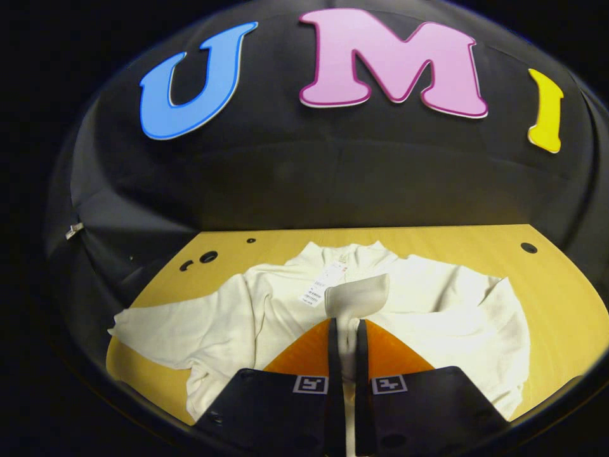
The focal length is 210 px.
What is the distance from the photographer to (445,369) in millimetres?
49

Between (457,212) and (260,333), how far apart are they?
52.8cm

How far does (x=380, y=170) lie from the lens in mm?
374

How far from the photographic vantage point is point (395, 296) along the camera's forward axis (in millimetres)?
288

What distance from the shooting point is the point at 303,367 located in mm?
75

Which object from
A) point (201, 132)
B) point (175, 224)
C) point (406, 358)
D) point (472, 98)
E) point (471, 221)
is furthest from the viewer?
point (175, 224)

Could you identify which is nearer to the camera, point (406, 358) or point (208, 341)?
point (406, 358)

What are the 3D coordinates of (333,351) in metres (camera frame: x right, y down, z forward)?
(0.012, 0.073, 0.088)

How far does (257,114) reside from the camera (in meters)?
0.317

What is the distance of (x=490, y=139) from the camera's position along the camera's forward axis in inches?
9.95

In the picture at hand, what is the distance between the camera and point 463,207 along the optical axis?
1.286ft

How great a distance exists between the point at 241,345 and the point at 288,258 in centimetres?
24.7

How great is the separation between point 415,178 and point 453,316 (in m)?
0.316

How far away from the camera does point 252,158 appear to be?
0.393 m

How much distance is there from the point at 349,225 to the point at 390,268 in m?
0.183

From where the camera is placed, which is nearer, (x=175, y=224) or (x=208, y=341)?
(x=208, y=341)

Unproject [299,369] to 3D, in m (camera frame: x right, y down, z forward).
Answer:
(-0.006, 0.073, 0.073)
